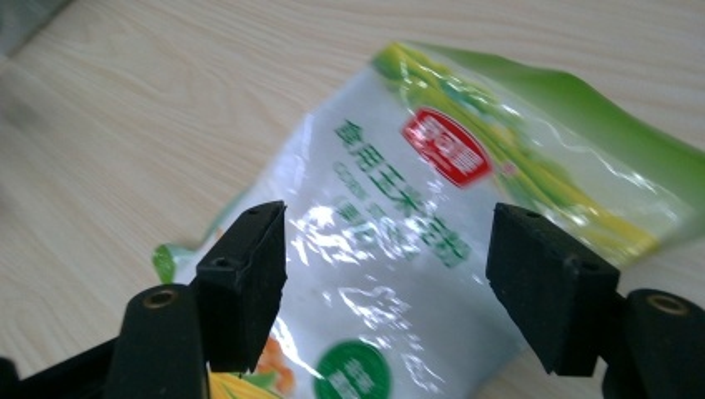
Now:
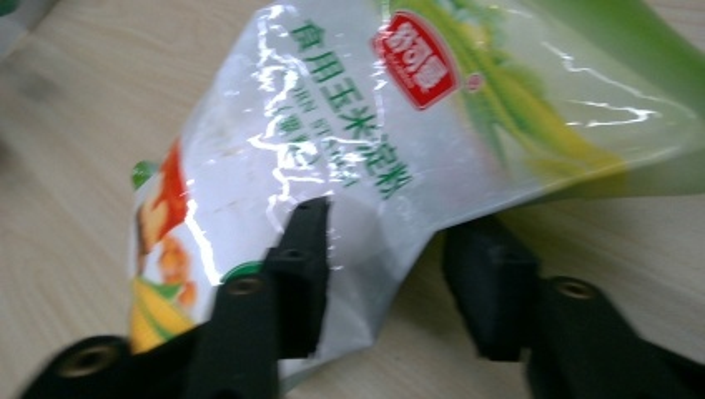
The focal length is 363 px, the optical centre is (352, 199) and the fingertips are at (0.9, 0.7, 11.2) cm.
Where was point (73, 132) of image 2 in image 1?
[58, 168]
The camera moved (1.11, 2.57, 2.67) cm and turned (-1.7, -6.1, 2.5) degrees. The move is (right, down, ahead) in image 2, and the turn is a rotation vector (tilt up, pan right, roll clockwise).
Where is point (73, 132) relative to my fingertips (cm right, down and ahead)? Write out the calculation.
Same point in image 1: (58, 168)
Lens distortion: small
Corrected for the turn = (58, 168) rotated by (1.7, 6.1, -2.5) degrees = (115, 171)
Parallax in x = 115 - 73 = 42 px
Pixels from centre = 115 - 352 = -237 px
Depth = (focal length · move right - pixels from centre · move ahead) / parallax = (363 · 1.11 - (-237) · 2.67) / 42 = (402.93 - (-632.79)) / 42 = 1035.72 / 42 = 24.7 cm
Right of the camera ≈ -19.1 cm
Down from the camera ≈ -4.7 cm
Offset = (right, down, depth) - fingertips = (-19.1, -4.7, 24.7) - (0.9, 0.7, 11.2) = (-20.0, -5.4, 13.5) cm
Would closing now pinch that exact spot? no
